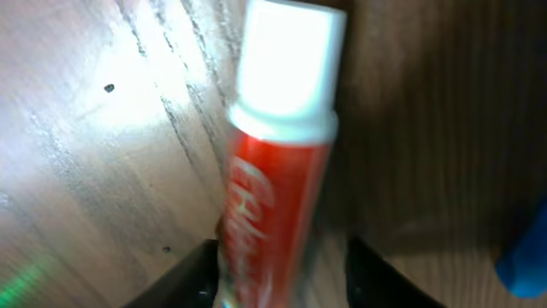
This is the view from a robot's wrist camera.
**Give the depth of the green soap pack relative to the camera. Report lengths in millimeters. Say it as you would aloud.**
no green soap pack visible

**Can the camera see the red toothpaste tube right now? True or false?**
true

